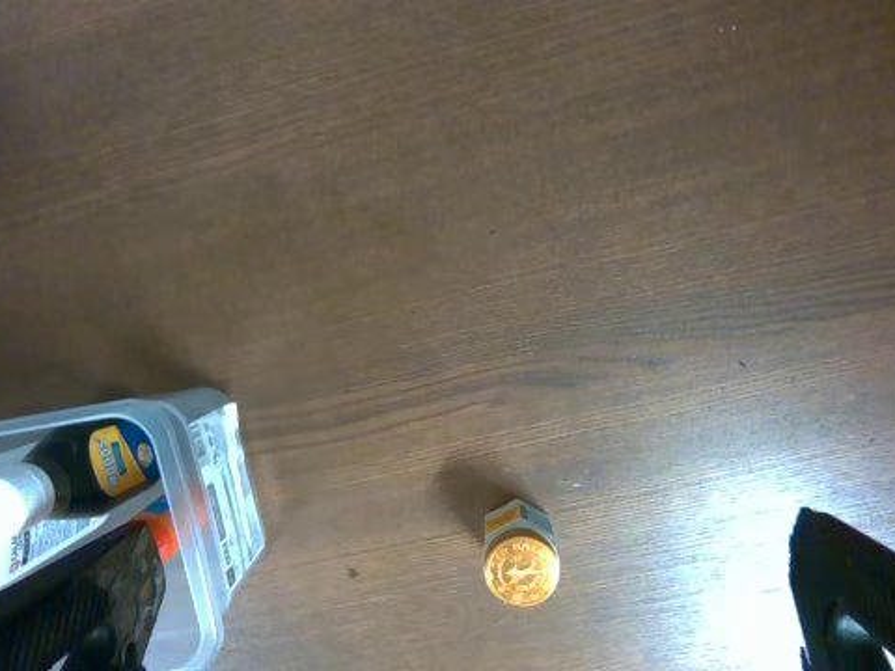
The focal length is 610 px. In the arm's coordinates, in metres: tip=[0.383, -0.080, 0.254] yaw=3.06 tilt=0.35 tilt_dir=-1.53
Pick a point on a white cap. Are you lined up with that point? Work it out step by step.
White cap: at (6, 504)
Spot straight below the gripper: (473, 359)
Offset right in the image ≈ -0.197 m
Offset up in the image ≈ -0.052 m
Image right, in the arm's axes = (cos(yaw), sin(yaw)) = (cos(3.06), sin(3.06)) = (-0.997, 0.082)
Image up, in the arm's axes = (-sin(yaw), cos(yaw)) = (-0.082, -0.997)
Move = offset right * image right + offset up * image up = -0.197 * (-0.997, 0.082) + (-0.052) * (-0.082, -0.997) = (0.201, 0.036) m
New position = tip + move = (0.383, -0.080) + (0.201, 0.036) = (0.584, -0.044) m
Length of the move = sqrt(0.201^2 + 0.036^2) = 0.204 m
Lined up (within 0.02 m)? 0.204 >= 0.02, so no
